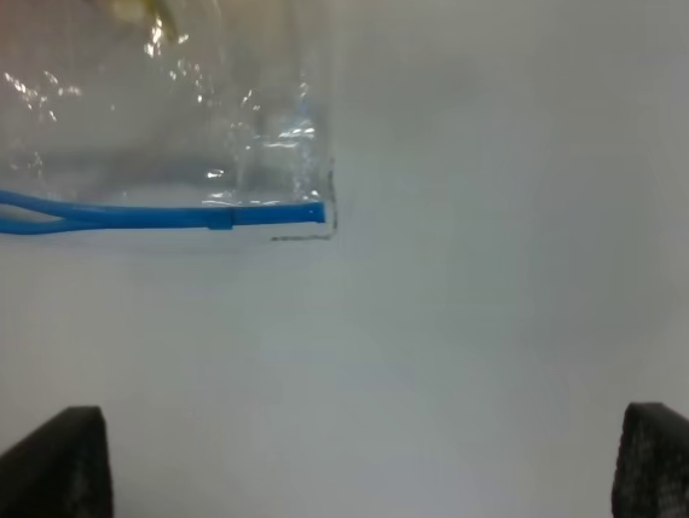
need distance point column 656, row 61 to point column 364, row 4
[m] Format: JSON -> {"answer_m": 0.137}
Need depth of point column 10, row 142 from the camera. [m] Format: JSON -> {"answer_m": 0.412}
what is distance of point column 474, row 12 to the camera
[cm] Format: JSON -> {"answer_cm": 34.6}
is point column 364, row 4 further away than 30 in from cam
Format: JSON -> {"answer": false}
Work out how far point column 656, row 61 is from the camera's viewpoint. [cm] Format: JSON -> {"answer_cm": 32.3}
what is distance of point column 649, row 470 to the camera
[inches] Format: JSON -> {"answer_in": 4.3}
